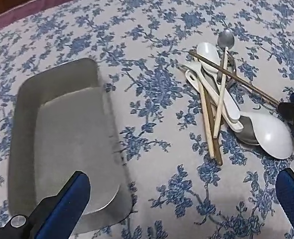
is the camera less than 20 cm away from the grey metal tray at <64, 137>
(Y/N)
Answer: N
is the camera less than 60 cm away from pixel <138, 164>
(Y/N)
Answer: Y
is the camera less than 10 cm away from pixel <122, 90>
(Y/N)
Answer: N
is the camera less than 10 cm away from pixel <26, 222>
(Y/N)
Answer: Y
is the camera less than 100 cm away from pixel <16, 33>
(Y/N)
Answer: Y
